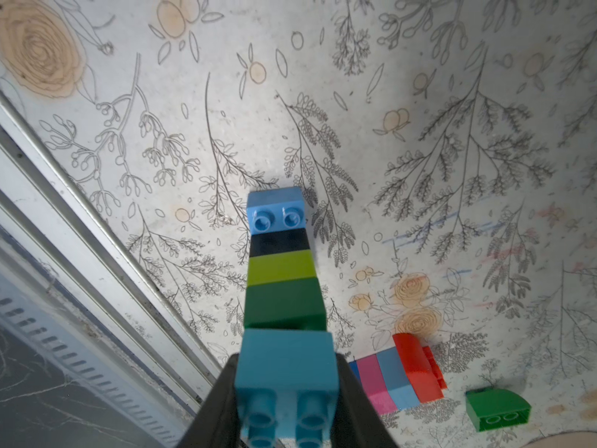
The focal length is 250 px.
Less than 13 cm between the lens and pixel <147, 298>? (yes/no)
=> No
Is it the case that pixel <9, 338> is closer to the camera than pixel <521, 174>? (yes/no)
=> No
What's the distance between pixel <9, 338> and pixel <537, 105> (centimeters)? Round it.
=> 40 cm
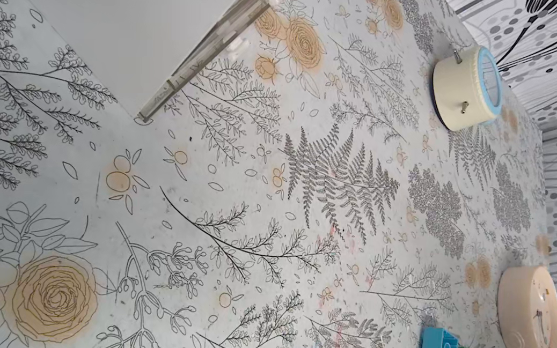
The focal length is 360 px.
Less than 42 cm between the lens and pixel <519, 135>? (yes/no)
=> No
Is it the case that pixel <409, 335> is closer to the camera than pixel <342, 295>? (yes/no)
=> No
What's the distance between pixel <327, 109> and pixel <258, 159> (centimeters)? Round it.
=> 10 cm
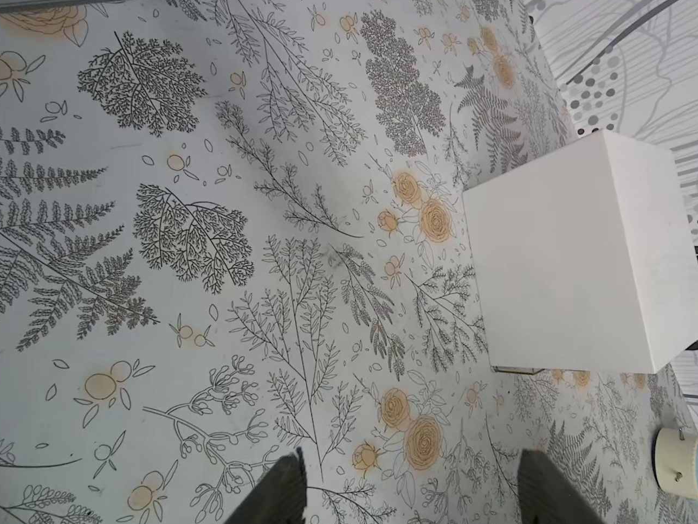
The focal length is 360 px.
Less than 83 cm between the lens and pixel <442, 193>? (yes/no)
=> Yes
Is it the case that pixel <461, 340> is closer to the camera than pixel <10, 31>? (yes/no)
=> No
What's the distance between pixel <400, 462> and pixel <569, 127> (centimeters)? Round it.
=> 51 cm
